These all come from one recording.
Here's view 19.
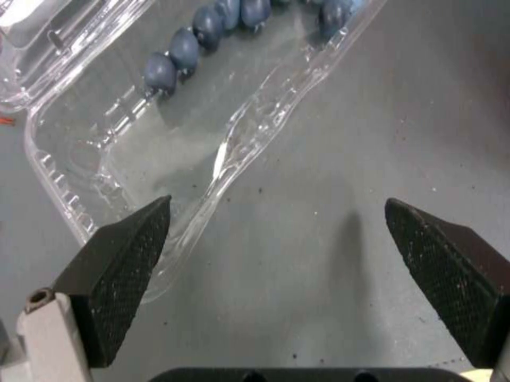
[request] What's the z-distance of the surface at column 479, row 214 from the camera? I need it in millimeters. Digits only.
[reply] 137
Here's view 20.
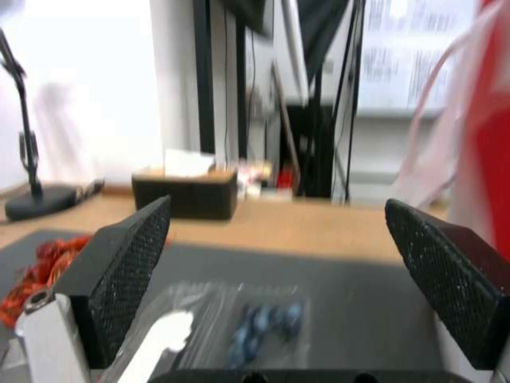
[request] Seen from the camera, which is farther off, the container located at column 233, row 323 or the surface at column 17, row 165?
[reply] surface at column 17, row 165
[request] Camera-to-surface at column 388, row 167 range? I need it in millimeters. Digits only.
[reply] 2692
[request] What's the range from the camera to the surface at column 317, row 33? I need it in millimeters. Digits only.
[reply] 1140
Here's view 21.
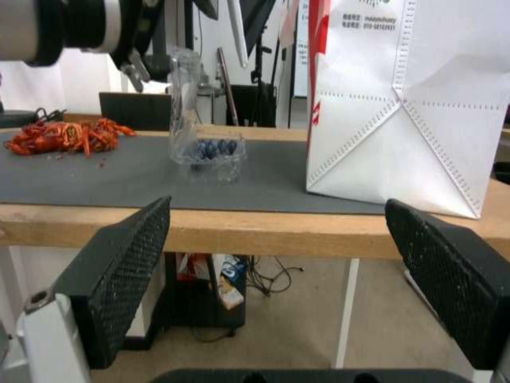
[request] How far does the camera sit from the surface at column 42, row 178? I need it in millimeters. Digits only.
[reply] 358
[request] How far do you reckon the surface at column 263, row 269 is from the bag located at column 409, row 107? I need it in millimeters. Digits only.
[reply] 1359
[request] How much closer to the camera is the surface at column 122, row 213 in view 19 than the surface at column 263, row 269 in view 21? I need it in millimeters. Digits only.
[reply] 1443
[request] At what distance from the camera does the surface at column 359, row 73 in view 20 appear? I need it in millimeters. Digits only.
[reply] 2145
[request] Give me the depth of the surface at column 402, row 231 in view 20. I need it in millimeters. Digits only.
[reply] 107
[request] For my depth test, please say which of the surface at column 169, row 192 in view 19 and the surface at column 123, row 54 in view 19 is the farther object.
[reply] surface at column 123, row 54 in view 19
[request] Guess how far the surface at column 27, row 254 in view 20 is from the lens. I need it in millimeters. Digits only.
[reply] 476
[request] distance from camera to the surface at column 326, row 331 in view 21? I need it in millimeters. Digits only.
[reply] 1226
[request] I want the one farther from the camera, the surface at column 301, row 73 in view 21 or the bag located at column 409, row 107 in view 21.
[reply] surface at column 301, row 73 in view 21
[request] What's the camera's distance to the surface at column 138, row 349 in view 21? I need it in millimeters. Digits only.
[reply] 1090
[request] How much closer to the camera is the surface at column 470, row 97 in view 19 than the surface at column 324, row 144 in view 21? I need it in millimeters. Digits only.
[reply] 166
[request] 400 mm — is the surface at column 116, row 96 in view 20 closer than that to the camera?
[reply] no
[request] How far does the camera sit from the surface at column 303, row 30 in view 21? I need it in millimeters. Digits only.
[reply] 2452
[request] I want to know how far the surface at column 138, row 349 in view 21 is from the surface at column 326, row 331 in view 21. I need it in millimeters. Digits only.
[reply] 843
